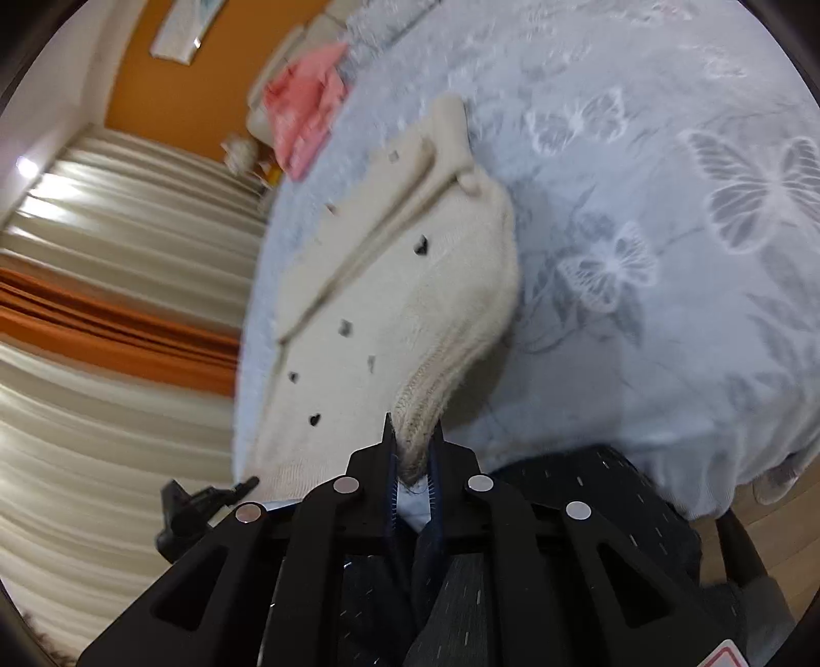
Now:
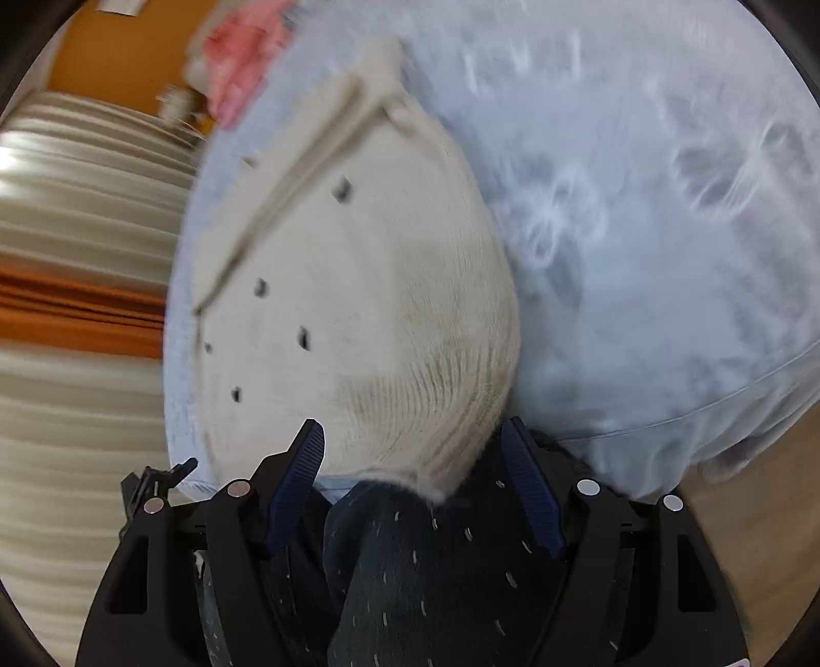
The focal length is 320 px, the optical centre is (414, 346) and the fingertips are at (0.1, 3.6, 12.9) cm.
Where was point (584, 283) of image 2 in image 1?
[643, 325]
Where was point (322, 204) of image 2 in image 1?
[402, 257]
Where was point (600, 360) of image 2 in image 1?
[657, 386]
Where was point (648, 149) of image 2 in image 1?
[688, 199]
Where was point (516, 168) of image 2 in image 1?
[582, 224]
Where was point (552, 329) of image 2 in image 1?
[619, 363]
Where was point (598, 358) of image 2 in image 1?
[655, 385]
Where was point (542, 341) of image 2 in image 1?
[612, 373]
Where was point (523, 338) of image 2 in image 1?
[596, 372]
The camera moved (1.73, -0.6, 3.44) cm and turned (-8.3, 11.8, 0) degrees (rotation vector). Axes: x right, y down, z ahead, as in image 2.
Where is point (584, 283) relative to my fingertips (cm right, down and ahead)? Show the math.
Match in image 1: (643, 325)
Lens distortion: too large to triangulate
Depth ≈ 13.8 cm
Right of the camera ≈ 8.3 cm
Down from the camera ≈ -3.0 cm
From the fingertips = (right, down, depth) − fingertips = (8.3, -3.0, 13.8) − (0.1, 3.6, 12.9) = (8.2, -6.6, 0.9) cm
If I closed now, would that point be between the fingertips? no
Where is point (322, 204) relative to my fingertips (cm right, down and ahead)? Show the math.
Match in image 1: (402, 257)
Lens distortion: too large to triangulate
Depth ≈ 26.6 cm
Right of the camera ≈ -8.5 cm
Down from the camera ≈ -13.0 cm
From the fingertips = (right, down, depth) − fingertips = (-8.5, -13.0, 26.6) − (0.1, 3.6, 12.9) = (-8.6, -16.6, 13.7) cm
If I closed now, would that point be between the fingertips? no
